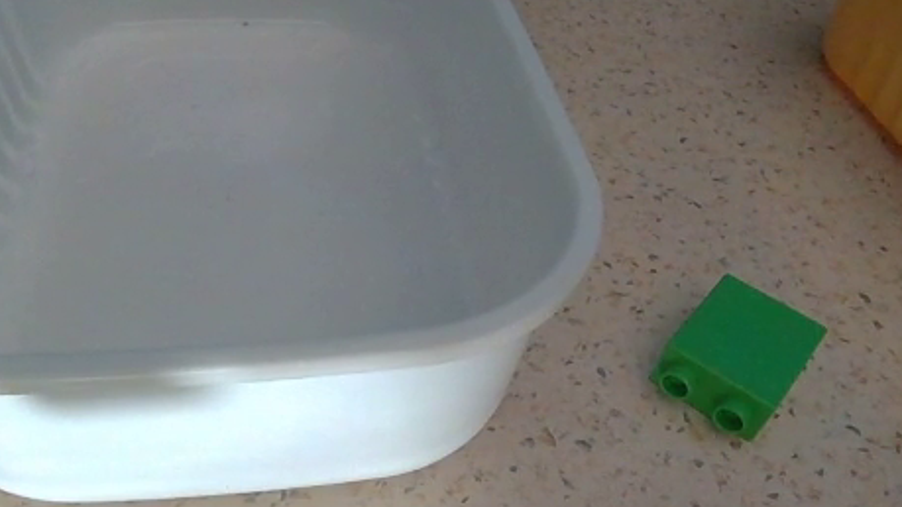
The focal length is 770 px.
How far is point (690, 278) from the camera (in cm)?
24.2
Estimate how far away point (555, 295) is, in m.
0.142
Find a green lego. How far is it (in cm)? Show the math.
Location: (732, 362)
Edge pixels: (686, 322), (788, 388)
Size in the image = sqrt((788 - 686)**2 + (388 - 322)**2) = 121 px
True size ~ 3.0 cm
Distance = focal length * true size / size in the image = 770 * 3.0 / 121 = 19.1 cm
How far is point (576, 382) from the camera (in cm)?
21.1
